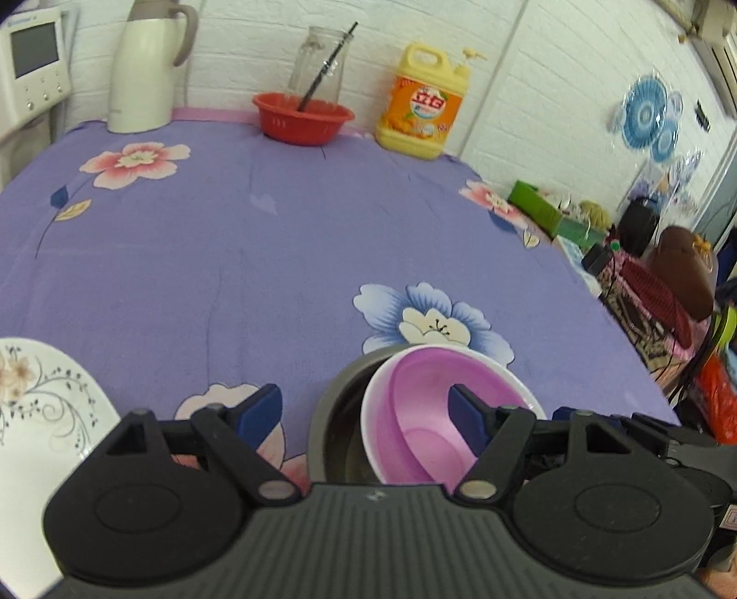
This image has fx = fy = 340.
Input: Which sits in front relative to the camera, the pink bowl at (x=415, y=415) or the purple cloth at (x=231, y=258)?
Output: the pink bowl
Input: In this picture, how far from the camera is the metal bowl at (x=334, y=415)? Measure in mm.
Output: ~156 millimetres
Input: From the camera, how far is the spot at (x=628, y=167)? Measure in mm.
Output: ~993 millimetres
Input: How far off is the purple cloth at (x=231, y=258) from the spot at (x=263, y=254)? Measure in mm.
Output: ~31 millimetres
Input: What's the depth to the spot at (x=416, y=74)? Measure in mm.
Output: ~542 millimetres
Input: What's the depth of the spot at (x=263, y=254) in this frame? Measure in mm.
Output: ~291 millimetres
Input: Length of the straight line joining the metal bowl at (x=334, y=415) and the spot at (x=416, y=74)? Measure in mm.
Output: ~630 millimetres
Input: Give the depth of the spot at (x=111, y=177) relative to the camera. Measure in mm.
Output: ~303 millimetres
